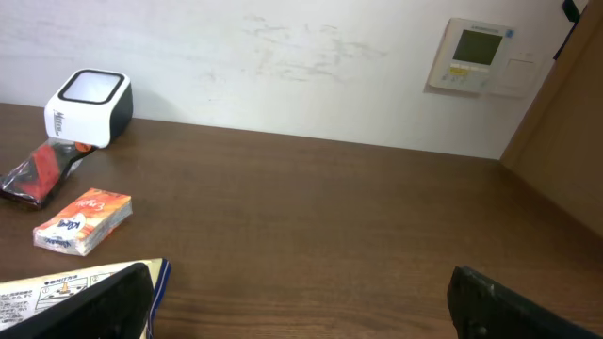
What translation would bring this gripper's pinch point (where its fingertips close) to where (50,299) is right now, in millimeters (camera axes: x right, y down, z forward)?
(-185, 63, 131)

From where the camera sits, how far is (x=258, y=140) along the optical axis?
0.593m

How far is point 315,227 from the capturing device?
0.391m

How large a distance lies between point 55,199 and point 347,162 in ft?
1.437

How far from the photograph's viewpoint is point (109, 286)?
0.247ft

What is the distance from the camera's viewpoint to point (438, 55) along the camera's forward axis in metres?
0.593

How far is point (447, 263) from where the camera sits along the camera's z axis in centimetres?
37.2

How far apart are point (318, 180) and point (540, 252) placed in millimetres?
329

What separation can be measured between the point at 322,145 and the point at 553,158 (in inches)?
18.28

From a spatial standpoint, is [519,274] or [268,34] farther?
[268,34]

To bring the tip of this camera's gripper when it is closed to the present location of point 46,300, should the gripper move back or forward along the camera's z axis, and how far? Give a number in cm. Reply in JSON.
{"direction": "forward", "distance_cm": 13.0}

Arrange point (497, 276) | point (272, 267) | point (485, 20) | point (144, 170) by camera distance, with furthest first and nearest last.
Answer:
point (485, 20), point (144, 170), point (497, 276), point (272, 267)

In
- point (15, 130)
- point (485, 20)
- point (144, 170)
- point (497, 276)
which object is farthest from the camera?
point (485, 20)

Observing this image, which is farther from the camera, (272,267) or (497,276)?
(497,276)

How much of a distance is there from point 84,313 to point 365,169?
0.520 m

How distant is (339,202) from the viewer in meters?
0.449

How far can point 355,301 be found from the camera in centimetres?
30.0

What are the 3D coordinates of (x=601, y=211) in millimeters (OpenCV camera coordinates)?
(512, 73, 513)

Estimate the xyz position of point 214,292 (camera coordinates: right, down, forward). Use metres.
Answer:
(-0.078, 0.115, 0.283)

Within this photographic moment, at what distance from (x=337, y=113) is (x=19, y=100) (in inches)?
23.57

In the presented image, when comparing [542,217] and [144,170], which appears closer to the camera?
[144,170]

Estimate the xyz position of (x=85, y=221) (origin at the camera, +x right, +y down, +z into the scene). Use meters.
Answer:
(-0.207, 0.052, 0.293)

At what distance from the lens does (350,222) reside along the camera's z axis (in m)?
0.411

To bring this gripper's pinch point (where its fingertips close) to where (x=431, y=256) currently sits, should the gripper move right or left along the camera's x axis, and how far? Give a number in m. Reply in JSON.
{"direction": "right", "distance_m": 0.165}

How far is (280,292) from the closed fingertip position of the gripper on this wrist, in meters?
0.218

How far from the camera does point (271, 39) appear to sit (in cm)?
55.0

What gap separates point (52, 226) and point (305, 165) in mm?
354
